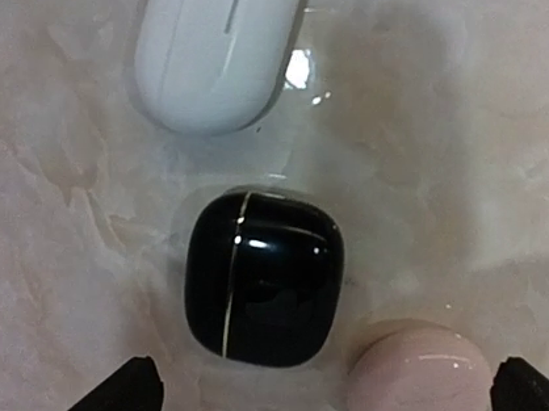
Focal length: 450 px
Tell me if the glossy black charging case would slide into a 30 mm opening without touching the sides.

no

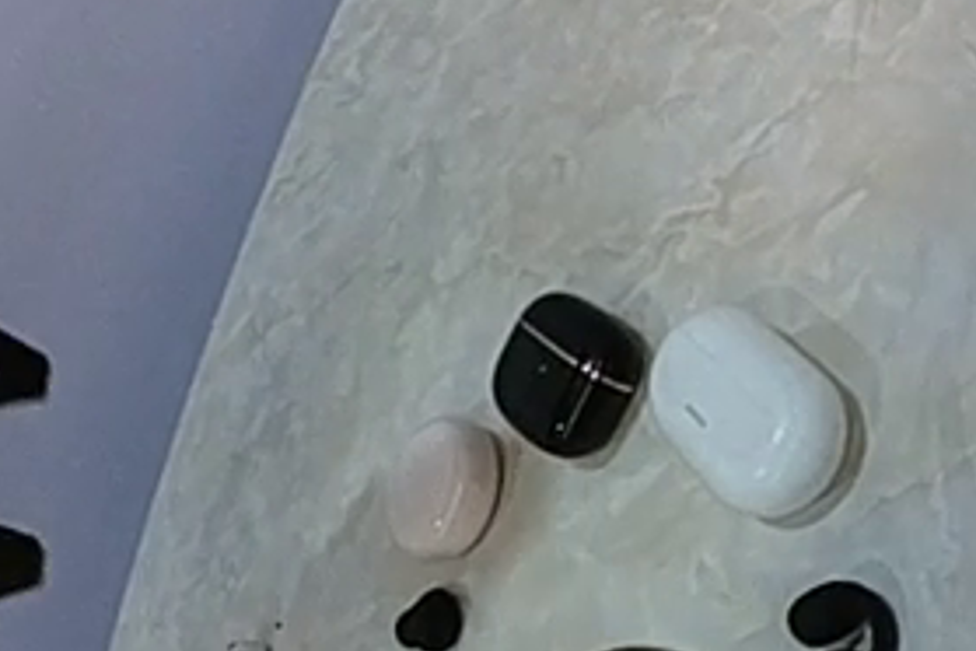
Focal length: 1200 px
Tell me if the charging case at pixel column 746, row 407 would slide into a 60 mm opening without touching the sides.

yes

